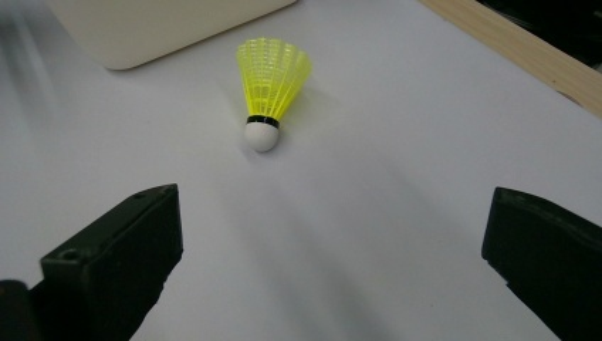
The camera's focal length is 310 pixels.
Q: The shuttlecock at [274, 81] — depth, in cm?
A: 24.1 cm
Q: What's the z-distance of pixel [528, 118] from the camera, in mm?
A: 279 mm
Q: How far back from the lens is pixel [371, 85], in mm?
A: 296 mm
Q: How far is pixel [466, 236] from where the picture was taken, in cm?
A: 22.2 cm
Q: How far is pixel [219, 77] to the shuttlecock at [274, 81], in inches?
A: 3.3 in
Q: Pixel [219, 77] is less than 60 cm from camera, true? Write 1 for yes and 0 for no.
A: 1
